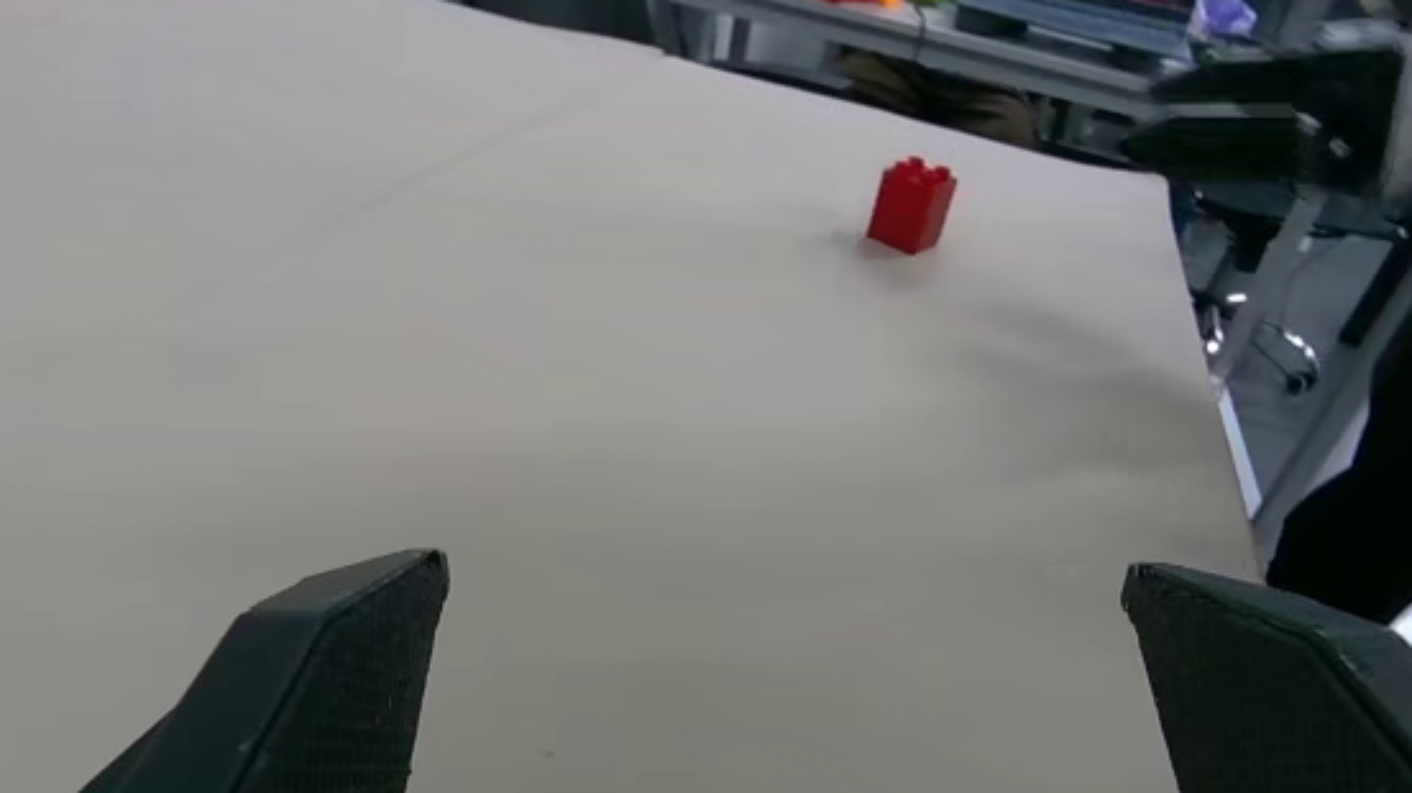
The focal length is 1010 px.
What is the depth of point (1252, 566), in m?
0.35
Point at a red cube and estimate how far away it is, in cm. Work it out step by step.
Pixel: (909, 200)
Opposite edges: (896, 248), (925, 163)
Apparent span = √((925 − 896)² + (248 − 163)²) = 90 px
Actual span ≈ 4.5 cm
Distance = focal length × actual span / apparent span = 1010 × 4.5 / 90 = 50.5 cm
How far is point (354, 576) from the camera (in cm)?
8.7
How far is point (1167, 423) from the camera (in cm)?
42.7
